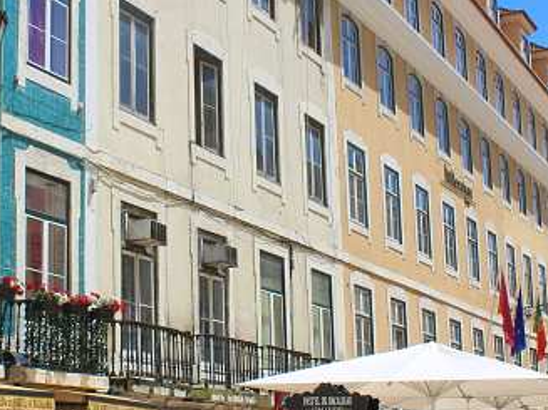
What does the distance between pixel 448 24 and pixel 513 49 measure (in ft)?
19.8

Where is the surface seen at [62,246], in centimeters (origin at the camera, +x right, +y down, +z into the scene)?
(-286, 57, 1702)

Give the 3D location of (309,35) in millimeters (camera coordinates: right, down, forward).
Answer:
(735, -3529, 26084)

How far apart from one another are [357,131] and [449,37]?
8390 millimetres

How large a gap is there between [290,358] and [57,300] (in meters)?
7.70

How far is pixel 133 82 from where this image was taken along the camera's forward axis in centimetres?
1926

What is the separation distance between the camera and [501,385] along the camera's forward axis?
13.2m

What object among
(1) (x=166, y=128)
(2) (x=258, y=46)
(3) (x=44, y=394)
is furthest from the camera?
(2) (x=258, y=46)

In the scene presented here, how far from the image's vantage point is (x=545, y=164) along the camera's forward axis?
43.9 meters

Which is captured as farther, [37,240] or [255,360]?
[255,360]

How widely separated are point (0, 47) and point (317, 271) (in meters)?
10.3

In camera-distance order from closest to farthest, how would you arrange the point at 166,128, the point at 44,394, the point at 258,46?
the point at 44,394, the point at 166,128, the point at 258,46

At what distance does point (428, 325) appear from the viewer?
102 ft

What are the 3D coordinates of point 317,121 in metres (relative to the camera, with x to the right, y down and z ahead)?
(0.89, -1.72, 25.67)

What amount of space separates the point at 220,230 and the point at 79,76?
4.50 meters

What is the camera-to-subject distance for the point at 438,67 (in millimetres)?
32851

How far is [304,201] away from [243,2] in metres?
4.12

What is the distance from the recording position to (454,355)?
1322 cm

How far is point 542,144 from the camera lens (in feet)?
146

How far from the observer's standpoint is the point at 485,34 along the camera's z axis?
3764 cm

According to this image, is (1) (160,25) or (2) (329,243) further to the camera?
(2) (329,243)

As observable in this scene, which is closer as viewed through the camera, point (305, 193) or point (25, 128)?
point (25, 128)

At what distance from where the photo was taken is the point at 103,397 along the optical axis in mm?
16397
